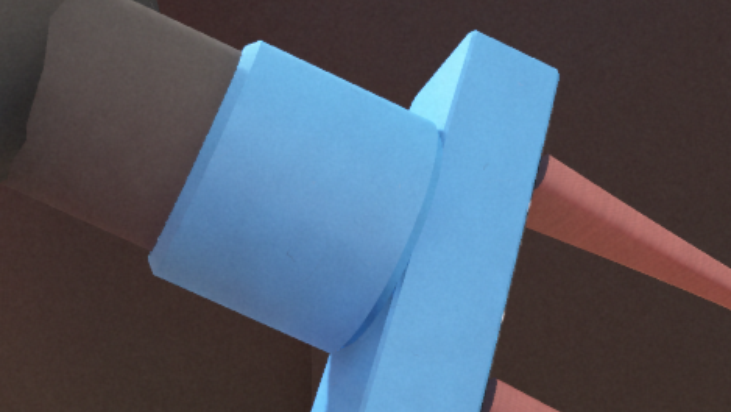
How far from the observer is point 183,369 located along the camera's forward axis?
64.4 cm

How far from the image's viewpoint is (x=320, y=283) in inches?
10.05

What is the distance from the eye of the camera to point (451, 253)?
0.874 feet

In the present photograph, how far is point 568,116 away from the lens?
1.782ft

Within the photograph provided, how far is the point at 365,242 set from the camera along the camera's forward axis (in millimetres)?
253

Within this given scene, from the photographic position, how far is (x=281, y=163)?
9.77 inches

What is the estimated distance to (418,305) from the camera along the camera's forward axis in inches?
10.12

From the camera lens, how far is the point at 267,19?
0.545 m

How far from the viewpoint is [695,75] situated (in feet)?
1.725
